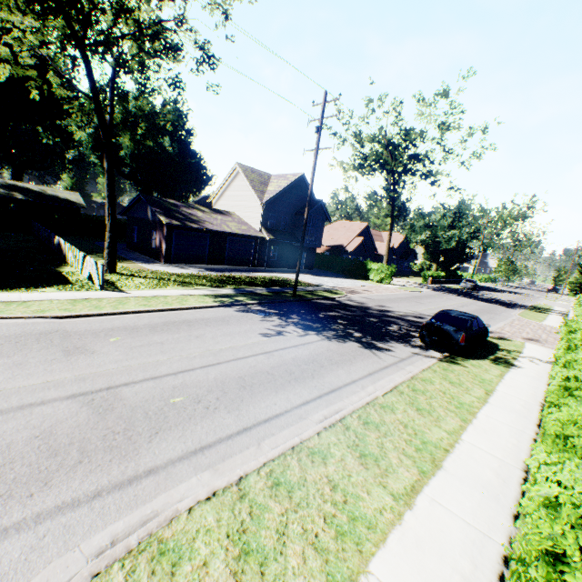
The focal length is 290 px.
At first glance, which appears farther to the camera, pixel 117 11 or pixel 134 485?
pixel 117 11

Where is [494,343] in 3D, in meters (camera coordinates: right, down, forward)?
(10.35, 2.66, 14.82)

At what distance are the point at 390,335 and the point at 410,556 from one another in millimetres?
10713

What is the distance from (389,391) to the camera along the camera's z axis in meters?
7.95

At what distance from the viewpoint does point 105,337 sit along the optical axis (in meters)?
8.84

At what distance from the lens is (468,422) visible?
700 centimetres

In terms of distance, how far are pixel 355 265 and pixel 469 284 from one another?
2119cm

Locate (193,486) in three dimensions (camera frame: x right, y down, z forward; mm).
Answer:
(-1450, 2893, 4316)

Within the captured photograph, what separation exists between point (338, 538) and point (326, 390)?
13.2 ft

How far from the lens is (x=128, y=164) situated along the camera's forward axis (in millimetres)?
52219

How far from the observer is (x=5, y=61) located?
30969mm

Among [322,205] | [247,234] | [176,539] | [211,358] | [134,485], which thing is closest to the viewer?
[176,539]

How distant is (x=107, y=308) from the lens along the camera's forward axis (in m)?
11.1

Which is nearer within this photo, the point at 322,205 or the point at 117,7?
the point at 117,7

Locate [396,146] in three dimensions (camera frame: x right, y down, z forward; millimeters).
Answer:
(11082, -15208, 30703)

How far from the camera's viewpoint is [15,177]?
67438 millimetres

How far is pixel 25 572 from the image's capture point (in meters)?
3.00

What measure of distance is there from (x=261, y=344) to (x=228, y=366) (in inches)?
83.7

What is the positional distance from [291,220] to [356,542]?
33.2 metres

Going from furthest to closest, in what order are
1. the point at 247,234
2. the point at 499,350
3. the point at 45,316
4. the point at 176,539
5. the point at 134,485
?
the point at 247,234
the point at 499,350
the point at 45,316
the point at 134,485
the point at 176,539

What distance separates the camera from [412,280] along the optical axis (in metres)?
47.2

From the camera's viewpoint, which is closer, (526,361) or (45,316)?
(45,316)

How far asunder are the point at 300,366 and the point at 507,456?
5.22 meters
